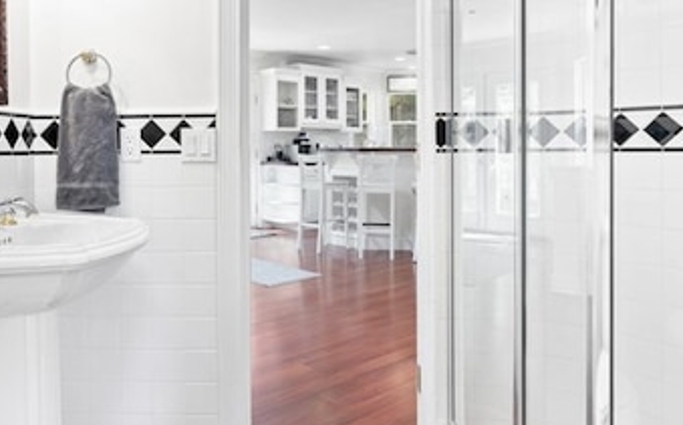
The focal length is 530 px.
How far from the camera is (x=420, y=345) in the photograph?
1.98 meters

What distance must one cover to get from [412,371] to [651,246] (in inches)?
50.5

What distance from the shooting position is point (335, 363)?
2675mm

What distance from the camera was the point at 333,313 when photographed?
348cm

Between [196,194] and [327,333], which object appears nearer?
[196,194]

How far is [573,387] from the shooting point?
122cm

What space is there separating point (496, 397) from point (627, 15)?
46.1 inches

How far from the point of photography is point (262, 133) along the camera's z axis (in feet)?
23.5

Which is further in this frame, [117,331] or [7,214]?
[117,331]

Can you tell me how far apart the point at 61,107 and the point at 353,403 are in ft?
5.28

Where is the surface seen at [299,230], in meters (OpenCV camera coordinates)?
(-0.54, 0.20, 6.50)

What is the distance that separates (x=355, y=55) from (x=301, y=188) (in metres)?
2.18

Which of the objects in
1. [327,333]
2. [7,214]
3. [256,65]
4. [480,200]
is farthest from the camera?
[256,65]

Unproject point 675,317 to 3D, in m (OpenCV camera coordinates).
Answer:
(0.94, 0.29, 1.64)

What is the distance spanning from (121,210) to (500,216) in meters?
1.20

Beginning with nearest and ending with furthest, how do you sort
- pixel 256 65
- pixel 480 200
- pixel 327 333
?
1. pixel 480 200
2. pixel 327 333
3. pixel 256 65

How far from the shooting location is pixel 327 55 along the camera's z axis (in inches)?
288

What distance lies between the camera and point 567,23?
1.15m

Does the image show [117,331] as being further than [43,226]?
Yes

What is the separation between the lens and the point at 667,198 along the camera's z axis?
1628 millimetres

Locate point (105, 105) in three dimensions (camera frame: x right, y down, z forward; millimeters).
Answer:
(-759, -344, 1620)

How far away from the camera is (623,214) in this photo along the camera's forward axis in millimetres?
1703

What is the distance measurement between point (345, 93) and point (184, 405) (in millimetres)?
6581
